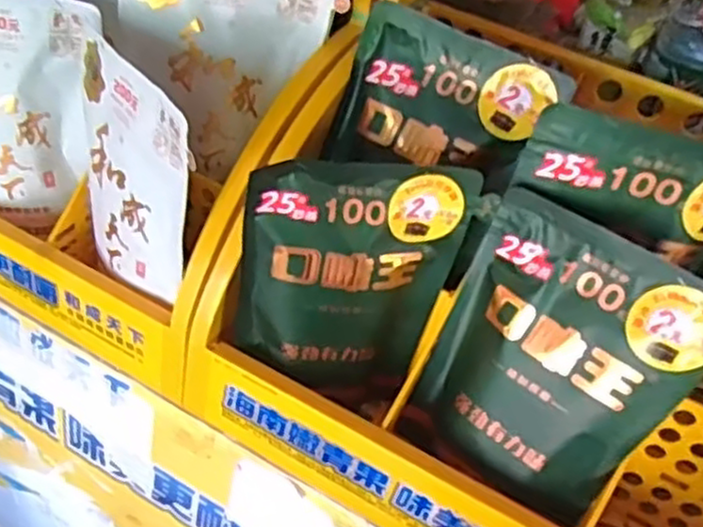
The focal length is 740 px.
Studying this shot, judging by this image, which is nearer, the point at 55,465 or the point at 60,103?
the point at 60,103

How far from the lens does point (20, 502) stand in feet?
3.167

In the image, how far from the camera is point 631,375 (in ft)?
1.693

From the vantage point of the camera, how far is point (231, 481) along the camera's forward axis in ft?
2.261

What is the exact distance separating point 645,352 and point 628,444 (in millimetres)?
69

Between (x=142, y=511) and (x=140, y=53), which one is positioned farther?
(x=142, y=511)

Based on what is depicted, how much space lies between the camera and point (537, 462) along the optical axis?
0.553 meters

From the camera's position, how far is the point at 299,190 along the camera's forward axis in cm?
51.6

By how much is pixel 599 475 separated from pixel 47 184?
0.546 m

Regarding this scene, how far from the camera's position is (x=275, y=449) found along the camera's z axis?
0.619 m

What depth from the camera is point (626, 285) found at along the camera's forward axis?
1.689ft

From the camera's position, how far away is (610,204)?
534 mm

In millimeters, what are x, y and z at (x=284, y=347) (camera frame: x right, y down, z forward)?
(-54, 68, 593)

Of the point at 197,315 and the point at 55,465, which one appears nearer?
the point at 197,315

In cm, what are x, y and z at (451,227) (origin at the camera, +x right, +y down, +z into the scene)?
(7.1, -2.6, 55.7)

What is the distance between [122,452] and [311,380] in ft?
0.932

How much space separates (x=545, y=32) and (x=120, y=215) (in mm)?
428

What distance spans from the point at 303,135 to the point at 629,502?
0.385 m

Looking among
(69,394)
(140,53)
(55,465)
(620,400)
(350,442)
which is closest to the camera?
(620,400)

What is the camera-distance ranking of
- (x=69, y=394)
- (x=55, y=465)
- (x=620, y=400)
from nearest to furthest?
(x=620, y=400), (x=69, y=394), (x=55, y=465)

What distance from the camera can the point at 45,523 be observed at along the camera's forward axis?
3.151 ft

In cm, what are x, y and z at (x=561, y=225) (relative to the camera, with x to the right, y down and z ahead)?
(13.9, -2.5, 52.9)

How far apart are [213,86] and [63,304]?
0.805 ft
